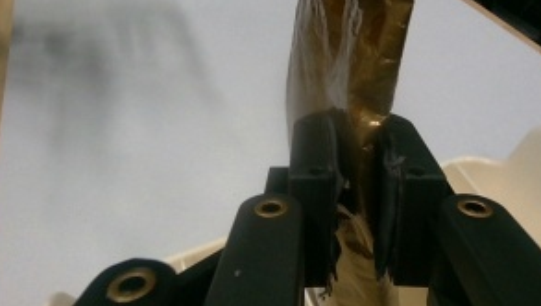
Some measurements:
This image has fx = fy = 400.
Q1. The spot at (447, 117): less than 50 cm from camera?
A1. yep

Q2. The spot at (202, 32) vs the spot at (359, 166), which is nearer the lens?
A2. the spot at (359, 166)

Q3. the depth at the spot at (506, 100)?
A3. about 33.8 cm

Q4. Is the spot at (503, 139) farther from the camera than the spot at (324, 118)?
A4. yep

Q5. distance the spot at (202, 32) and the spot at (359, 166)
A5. about 38.3 cm

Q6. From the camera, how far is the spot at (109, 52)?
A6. about 41.4 cm

